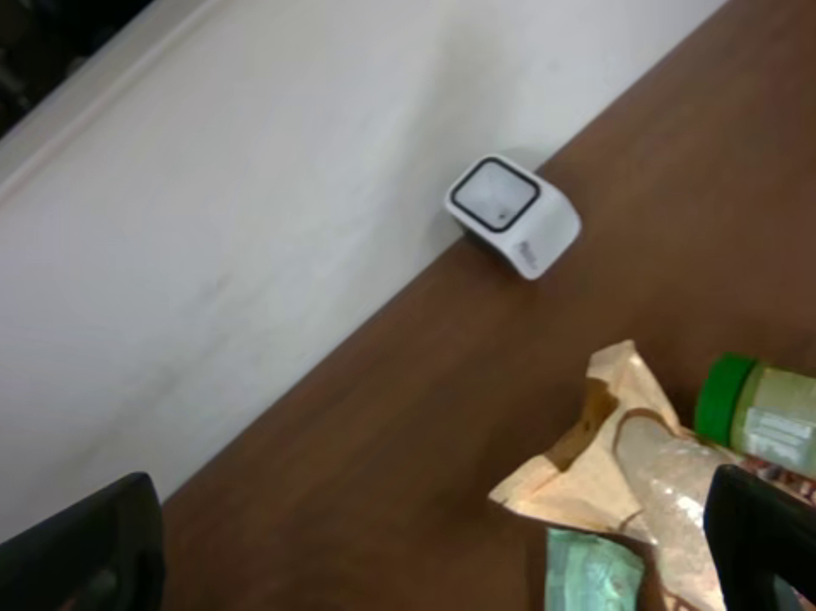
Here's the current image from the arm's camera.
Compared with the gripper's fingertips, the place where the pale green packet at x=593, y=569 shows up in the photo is lower.
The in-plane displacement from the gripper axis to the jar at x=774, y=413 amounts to 216 mm to the right and 145 mm down.
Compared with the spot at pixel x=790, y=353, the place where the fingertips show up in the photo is lower.
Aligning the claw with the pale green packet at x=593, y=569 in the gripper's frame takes 107 mm to the right and 254 mm down.
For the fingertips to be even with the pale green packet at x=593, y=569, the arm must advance 187 mm.
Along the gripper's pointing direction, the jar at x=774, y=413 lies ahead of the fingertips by 215 mm.
